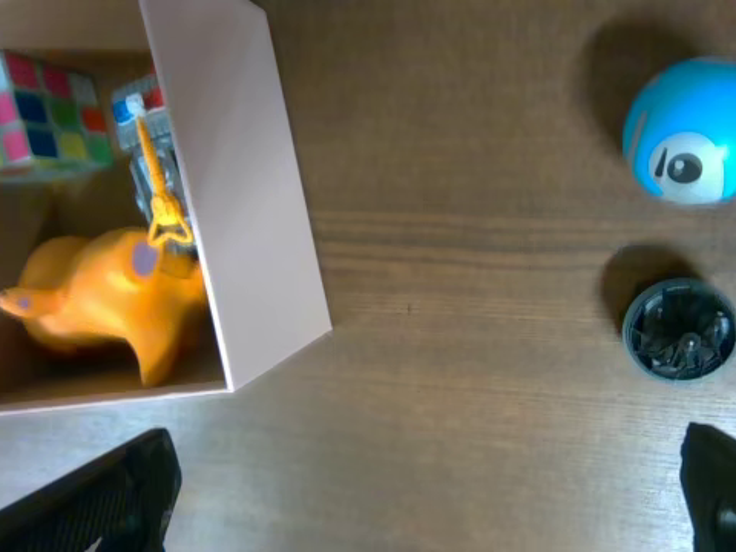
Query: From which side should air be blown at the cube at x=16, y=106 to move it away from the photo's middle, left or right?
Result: right
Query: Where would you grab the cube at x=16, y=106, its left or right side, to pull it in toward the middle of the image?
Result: right
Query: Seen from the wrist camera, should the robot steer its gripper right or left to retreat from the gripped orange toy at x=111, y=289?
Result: right
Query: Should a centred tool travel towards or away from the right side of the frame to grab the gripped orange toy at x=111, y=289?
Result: away from
